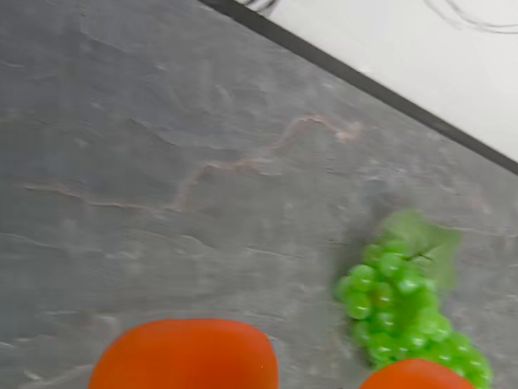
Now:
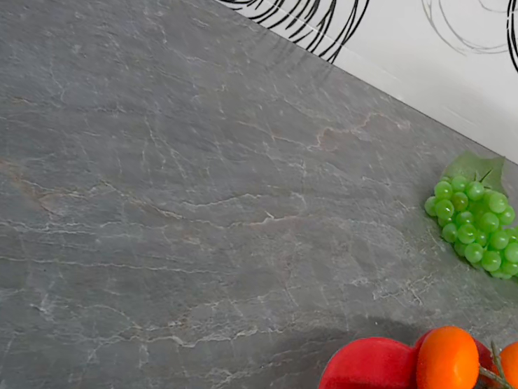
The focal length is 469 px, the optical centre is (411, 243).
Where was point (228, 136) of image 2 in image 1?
out of view
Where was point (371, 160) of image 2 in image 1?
[271, 213]
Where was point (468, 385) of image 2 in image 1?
out of view
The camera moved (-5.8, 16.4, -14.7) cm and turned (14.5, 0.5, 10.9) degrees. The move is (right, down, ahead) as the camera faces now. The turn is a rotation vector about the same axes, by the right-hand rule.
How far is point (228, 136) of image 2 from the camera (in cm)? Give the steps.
Match in image 1: out of view, so can't triangulate
Estimated depth ≈ 36.7 cm
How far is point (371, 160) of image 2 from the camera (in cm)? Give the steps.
Match in image 1: (271, 213)
Lens distortion: small, but non-square pixels can throw off triangulation
Estimated depth ≈ 48.0 cm
